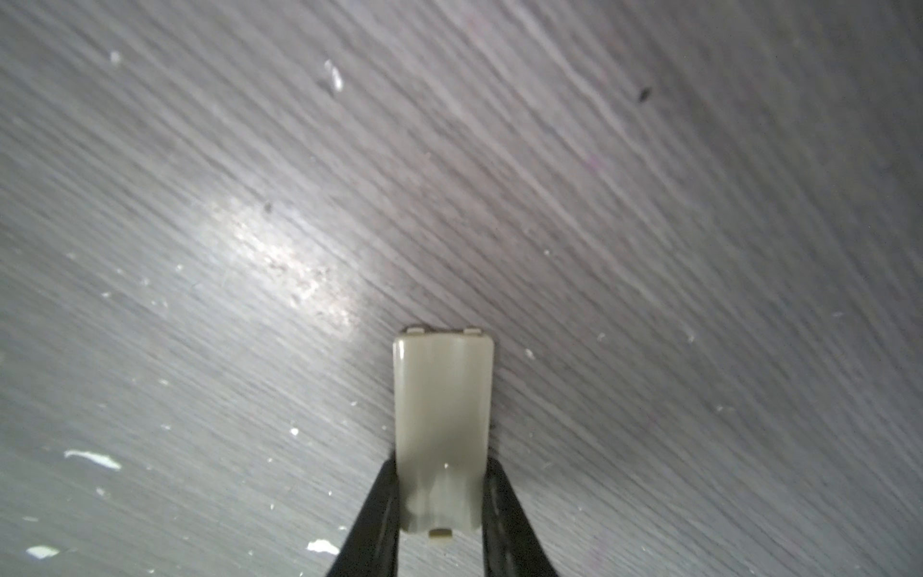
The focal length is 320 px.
Q1. Does a 1 cm opening suffice to grasp the beige battery cover across its width?
[A] Yes
[B] No
A1. [B]

Q2. How far from the camera would you say the beige battery cover is?
[A] 11.8 cm
[B] 5.0 cm
[C] 3.2 cm
[D] 7.7 cm
A2. [D]

